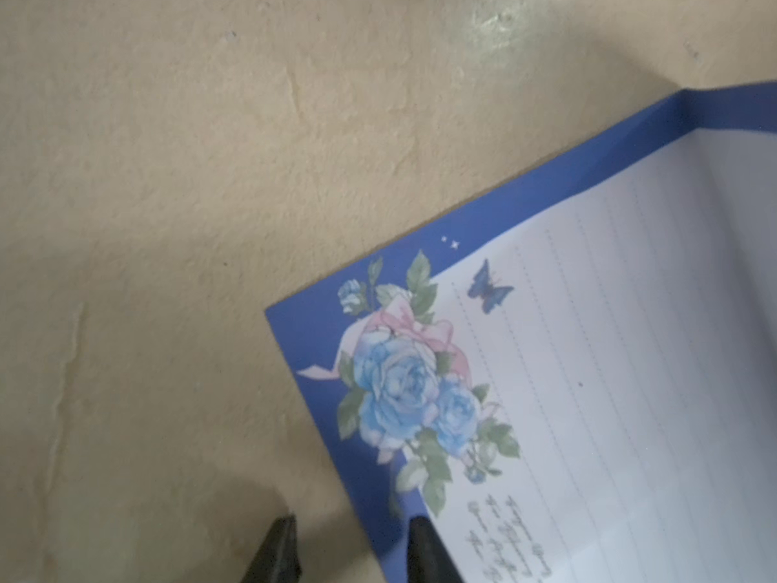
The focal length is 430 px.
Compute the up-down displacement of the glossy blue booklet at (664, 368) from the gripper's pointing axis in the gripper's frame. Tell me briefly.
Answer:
0.008 m up in the wrist view.
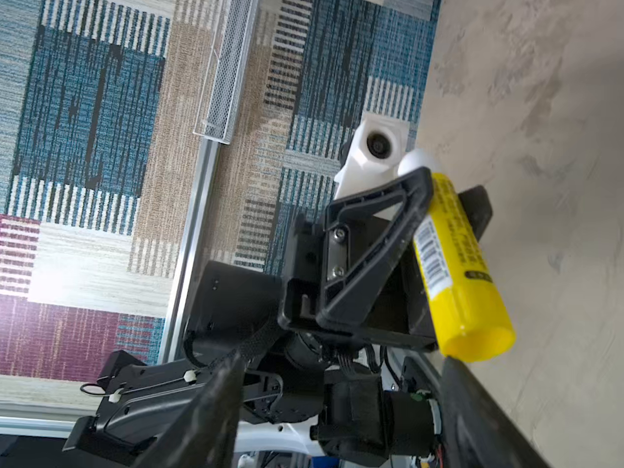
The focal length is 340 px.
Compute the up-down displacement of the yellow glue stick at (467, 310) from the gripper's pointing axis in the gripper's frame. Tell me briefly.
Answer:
0.005 m up in the wrist view.
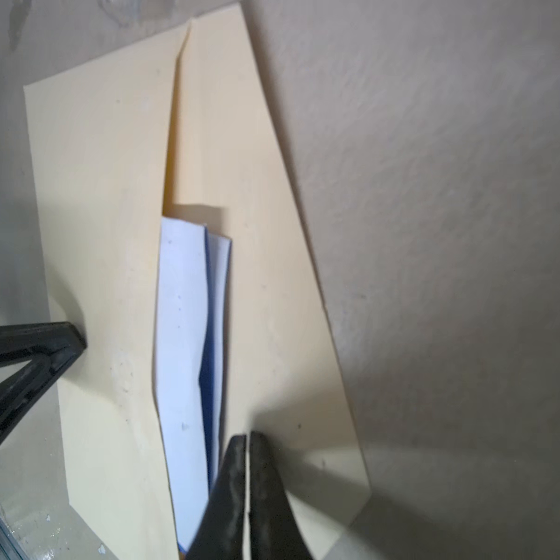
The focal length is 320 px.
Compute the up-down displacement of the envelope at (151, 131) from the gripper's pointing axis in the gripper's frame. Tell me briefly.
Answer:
0.081 m up in the wrist view.
